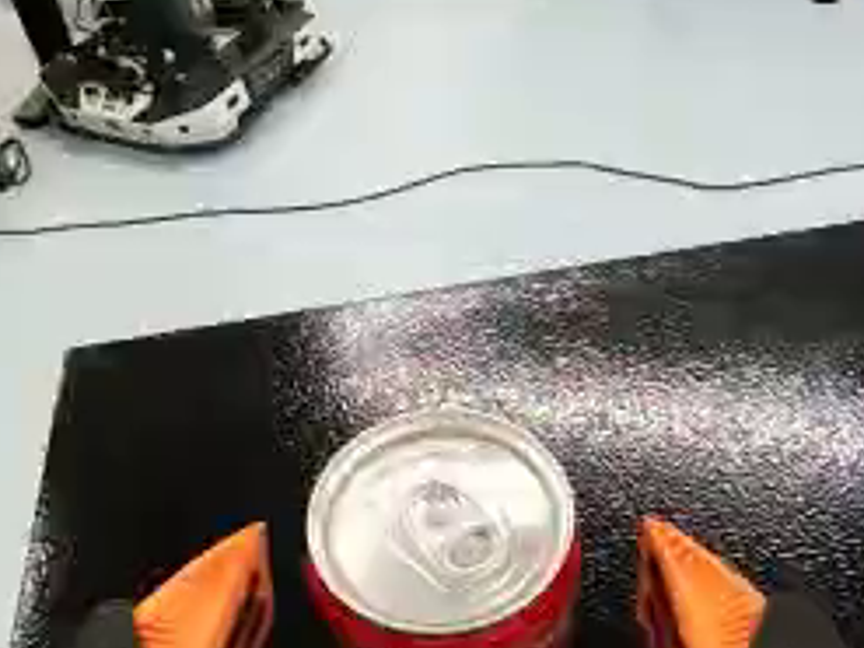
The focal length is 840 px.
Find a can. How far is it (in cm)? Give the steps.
Location: (438, 523)
Edge pixels: (320, 609), (571, 609)
Apparent span = 571 - 320 = 251 px
Actual span ≈ 5.2 cm
Depth = focal length × actual span / apparent span = 840 × 5.2 / 251 = 17.4 cm
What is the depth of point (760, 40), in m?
2.226
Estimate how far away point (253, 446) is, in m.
0.326
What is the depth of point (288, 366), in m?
0.357
